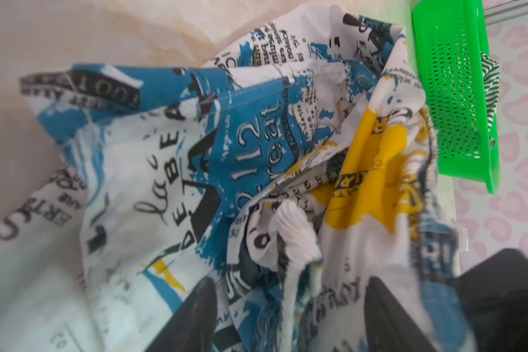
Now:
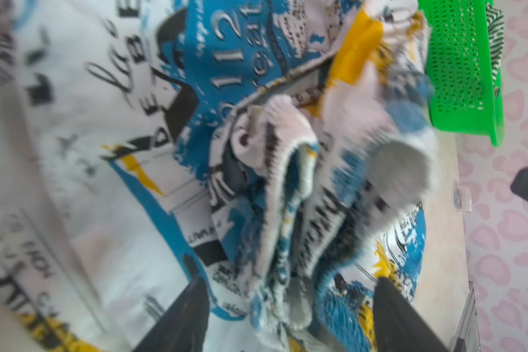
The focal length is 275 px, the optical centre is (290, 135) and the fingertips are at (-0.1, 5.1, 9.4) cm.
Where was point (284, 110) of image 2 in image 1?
[292, 223]
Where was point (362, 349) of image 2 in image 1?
out of view
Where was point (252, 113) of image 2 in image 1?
[264, 209]
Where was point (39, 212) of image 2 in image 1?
[81, 327]
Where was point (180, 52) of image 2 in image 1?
[206, 160]
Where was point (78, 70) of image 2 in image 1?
[128, 211]
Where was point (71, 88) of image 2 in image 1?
[120, 227]
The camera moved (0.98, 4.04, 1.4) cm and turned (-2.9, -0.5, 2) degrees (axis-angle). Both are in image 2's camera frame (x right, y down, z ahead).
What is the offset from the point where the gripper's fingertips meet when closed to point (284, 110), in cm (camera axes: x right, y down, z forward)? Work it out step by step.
Same point in image 1: (292, 223)
Lens distortion: small
Corrected for the turn = (292, 223) rotated by (2.9, 0.5, -2) degrees = (297, 208)
Disparity in y = 208 - 110 = 98 px
Pixels from centre = 208 - 135 = 73 px
Depth = (focal length * move down - pixels from centre * move ahead) / disparity = (275 * 4.04 - 73 * 1.4) / 98 = (1111 - 102.2) / 98 = 1008.8 / 98 = 10.3 cm
Right of the camera = (x - centre x) * depth / focal length = (284 - 290) * 10.3 / 275 = -0.2 cm
Down from the camera = (y - centre y) * depth / focal length = (110 - 135) * 10.3 / 275 = -0.9 cm
From the fingertips = (right, down, depth) - fingertips = (-0.2, -0.9, 10.3) - (-0.1, 5.1, 9.4) = (-0.1, -6.0, 0.9) cm
Between the fingers? no
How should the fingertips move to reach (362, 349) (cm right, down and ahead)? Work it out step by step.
Same point in image 1: out of view, so can't triangulate
Depth ≈ 13.9 cm
Right of the camera ≈ 3.6 cm
Down from the camera ≈ 10.2 cm
From the fingertips = (right, down, depth) - fingertips = (3.6, 10.2, 13.9) - (-0.1, 5.1, 9.4) = (3.7, 5.1, 4.5) cm
Between the fingers? no
